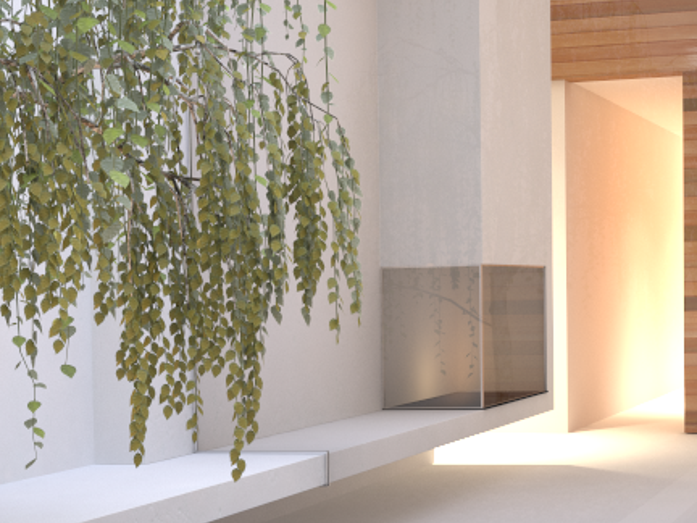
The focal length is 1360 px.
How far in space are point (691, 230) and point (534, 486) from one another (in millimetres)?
976

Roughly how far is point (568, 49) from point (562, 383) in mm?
1076

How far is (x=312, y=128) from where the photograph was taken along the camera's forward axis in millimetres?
2674

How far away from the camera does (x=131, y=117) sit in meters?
2.48

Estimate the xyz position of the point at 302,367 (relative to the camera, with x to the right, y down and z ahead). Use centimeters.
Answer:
(-14, 36, 475)

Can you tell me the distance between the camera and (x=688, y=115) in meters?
4.19

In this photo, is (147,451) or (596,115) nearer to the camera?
(596,115)

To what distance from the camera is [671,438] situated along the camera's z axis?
4192 mm

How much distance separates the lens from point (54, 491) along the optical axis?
162 inches

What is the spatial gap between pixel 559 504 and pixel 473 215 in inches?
39.1

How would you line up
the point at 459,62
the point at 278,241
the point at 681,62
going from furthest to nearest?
the point at 459,62
the point at 681,62
the point at 278,241

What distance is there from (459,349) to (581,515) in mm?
688

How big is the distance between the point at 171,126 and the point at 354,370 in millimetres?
2053

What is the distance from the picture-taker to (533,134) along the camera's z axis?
14.5 ft

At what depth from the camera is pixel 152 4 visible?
2448 millimetres

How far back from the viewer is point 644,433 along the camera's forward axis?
4232 millimetres

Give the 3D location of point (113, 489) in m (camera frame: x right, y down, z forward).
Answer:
(-0.64, 0.66, 4.07)

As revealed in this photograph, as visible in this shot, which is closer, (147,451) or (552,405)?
(552,405)

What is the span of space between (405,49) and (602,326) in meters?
1.14

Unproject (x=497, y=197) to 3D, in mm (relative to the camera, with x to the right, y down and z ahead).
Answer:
(484, -209, 4457)

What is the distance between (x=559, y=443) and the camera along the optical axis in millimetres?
4352

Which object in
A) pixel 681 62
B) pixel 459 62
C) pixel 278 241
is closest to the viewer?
pixel 278 241

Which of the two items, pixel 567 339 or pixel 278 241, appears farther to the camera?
pixel 567 339
